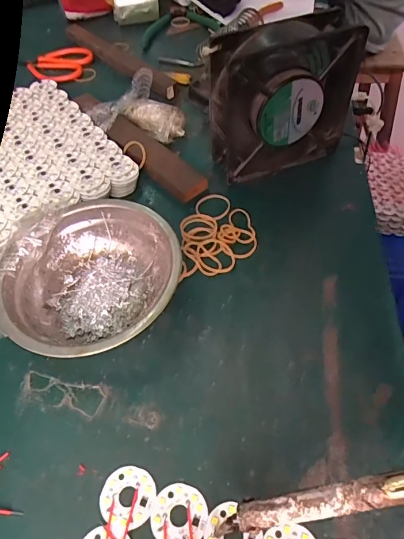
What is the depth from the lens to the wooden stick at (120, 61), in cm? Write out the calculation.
Opposite edges: (66, 28), (175, 91)
Real span parallel to the image plane ≈ 16.2 cm
Span in pixels = √((175 − 66)² + (91 − 28)²) = 126 px
Focal length ≈ 390 px
Depth = focal length × real span / span in pixels = 390 × 16.2 / 126 = 50.1 cm
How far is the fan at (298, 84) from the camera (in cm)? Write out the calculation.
Opposite edges: (288, 18), (288, 167)
Real span parallel to the image plane ≈ 13.2 cm
Span in pixels = 167 − 18 = 149 px
Depth = focal length × real span / span in pixels = 390 × 13.2 / 149 = 34.6 cm
